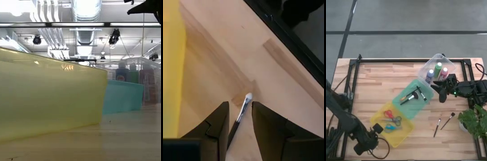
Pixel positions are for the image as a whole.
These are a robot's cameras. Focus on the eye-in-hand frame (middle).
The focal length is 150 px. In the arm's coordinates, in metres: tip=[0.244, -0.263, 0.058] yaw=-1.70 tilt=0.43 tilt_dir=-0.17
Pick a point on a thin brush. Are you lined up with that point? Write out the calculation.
Thin brush: at (247, 97)
Going straight down, the gripper lands at: (235, 102)
Offset right in the image ~ 0.014 m
Offset up in the image ~ 0.006 m
Image right, in the arm's axes = (cos(yaw), sin(yaw)) = (cos(-1.70), sin(-1.70)) = (-0.129, -0.992)
Image up, in the arm's axes = (-sin(yaw), cos(yaw)) = (0.992, -0.129)
Move = offset right * image right + offset up * image up = 0.014 * (-0.129, -0.992) + 0.006 * (0.992, -0.129) = (0.004, -0.015) m
New position = tip + move = (0.244, -0.263) + (0.004, -0.015) = (0.248, -0.278) m
Distance to move = sqrt(0.004**2 + (-0.015)**2) = 0.016 m
Lined up (within 0.02 m)? 0.016 < 0.02, so yes
